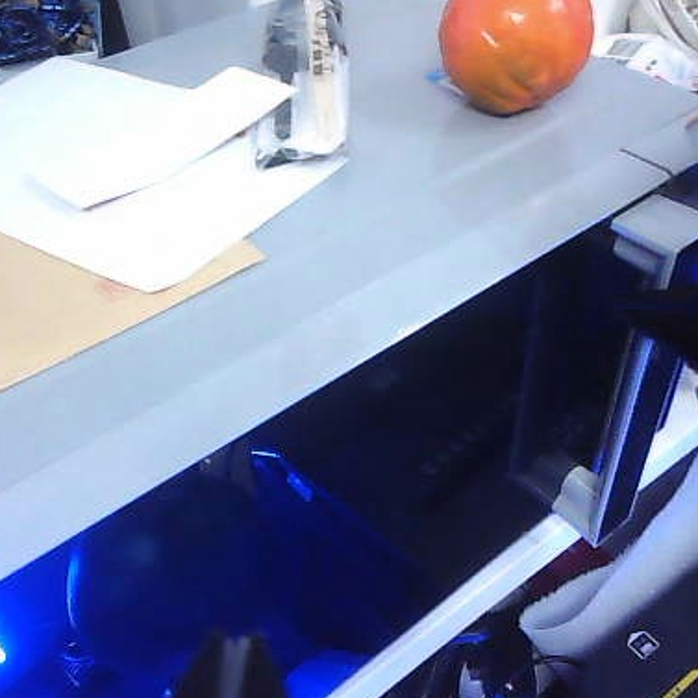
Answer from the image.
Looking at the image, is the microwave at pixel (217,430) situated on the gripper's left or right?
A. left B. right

A. left

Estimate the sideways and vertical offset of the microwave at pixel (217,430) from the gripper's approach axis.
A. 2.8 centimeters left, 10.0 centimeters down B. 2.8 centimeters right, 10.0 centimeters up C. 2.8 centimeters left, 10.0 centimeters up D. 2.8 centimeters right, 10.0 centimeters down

A. 2.8 centimeters left, 10.0 centimeters down

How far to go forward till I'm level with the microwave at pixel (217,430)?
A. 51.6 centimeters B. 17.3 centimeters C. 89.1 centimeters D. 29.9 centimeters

B. 17.3 centimeters

